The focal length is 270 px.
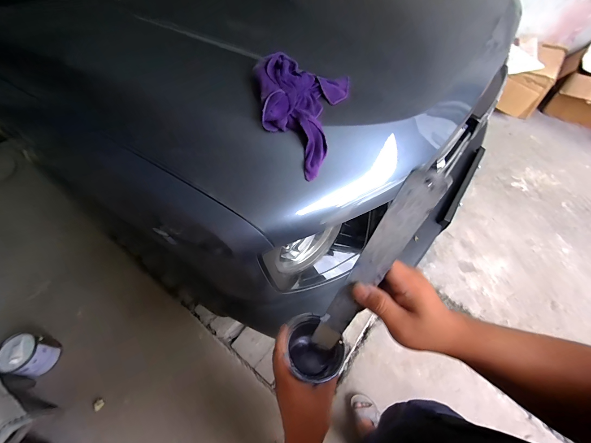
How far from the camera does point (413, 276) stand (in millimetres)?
262

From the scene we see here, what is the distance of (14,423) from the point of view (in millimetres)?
966

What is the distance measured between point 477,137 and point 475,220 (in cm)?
67.2

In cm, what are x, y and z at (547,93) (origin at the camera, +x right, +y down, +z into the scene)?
(190.0, -96.3, 201.7)

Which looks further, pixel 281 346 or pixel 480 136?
pixel 480 136

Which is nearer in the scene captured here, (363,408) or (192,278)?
(192,278)

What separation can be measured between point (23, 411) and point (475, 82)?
224.7 cm

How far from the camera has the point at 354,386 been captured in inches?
46.43

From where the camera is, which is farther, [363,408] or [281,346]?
[363,408]

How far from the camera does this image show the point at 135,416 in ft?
3.861

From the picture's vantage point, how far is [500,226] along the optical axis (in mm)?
1602

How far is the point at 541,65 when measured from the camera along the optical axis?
1.911 metres

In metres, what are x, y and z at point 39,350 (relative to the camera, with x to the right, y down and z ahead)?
(-1.173, 0.593, 1.225)

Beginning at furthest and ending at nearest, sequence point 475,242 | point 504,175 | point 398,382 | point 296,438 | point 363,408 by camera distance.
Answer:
1. point 504,175
2. point 475,242
3. point 398,382
4. point 363,408
5. point 296,438

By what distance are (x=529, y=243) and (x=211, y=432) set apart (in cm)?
189.3

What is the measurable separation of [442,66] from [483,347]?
4.678 feet

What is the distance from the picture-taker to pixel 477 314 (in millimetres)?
1327

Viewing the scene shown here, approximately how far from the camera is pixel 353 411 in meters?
1.091

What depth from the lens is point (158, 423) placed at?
1163mm

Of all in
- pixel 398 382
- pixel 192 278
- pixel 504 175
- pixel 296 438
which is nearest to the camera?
pixel 296 438

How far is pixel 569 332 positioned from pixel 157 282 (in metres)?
2.044

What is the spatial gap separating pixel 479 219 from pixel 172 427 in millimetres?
1949

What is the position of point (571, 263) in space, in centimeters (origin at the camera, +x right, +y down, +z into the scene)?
(148.1, 22.7, 143.2)
